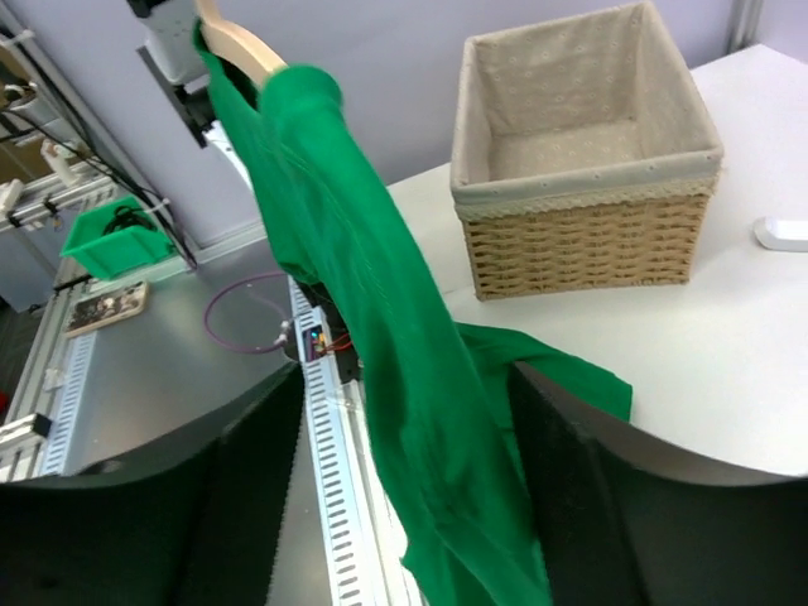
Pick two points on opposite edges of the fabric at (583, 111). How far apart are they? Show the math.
Physical size: about 24.5 cm
Edges: (456, 135), (696, 91)
Size in the image = sqrt((696 - 456)^2 + (135 - 91)^2) = 244 px
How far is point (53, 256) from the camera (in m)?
2.316
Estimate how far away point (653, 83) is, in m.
0.618
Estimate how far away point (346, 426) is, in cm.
56.1
